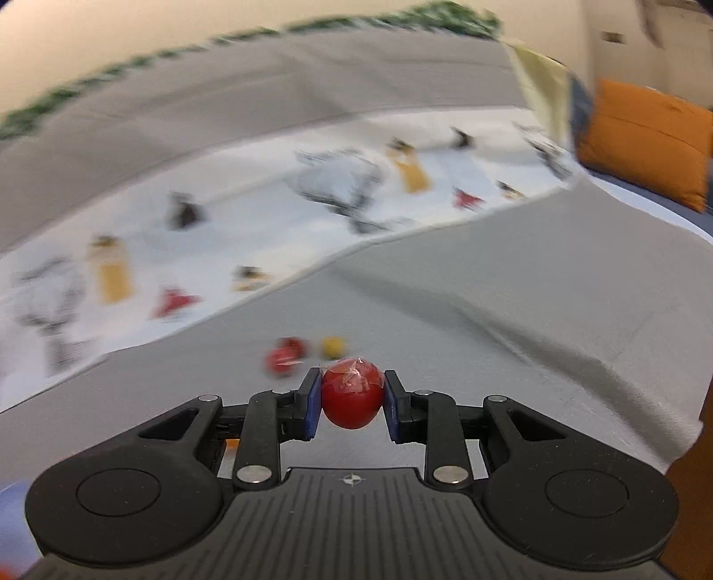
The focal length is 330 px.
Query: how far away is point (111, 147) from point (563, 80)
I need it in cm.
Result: 119 cm
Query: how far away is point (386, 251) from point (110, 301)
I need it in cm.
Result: 49 cm
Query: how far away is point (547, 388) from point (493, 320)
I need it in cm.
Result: 11 cm
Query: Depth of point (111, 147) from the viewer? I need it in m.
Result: 0.44 m
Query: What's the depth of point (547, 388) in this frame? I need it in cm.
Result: 27 cm
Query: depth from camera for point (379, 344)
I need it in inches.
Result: 14 in
